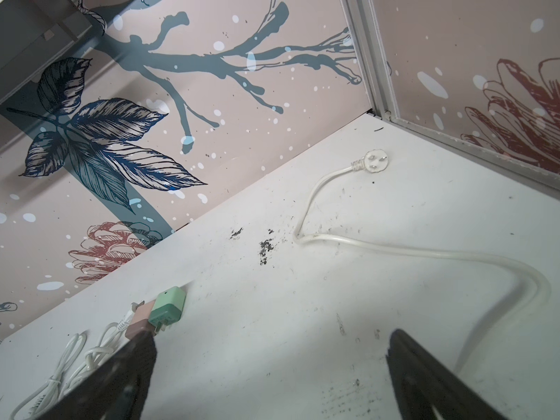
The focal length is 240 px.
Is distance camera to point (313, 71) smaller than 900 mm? yep
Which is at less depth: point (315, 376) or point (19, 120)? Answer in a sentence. Point (315, 376) is in front.
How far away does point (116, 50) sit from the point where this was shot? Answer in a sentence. That's 414 mm.
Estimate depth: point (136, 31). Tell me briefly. 406 mm from the camera.
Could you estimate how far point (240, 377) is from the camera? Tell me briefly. Depth: 244 mm.
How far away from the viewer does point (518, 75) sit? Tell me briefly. 252 mm, roughly.
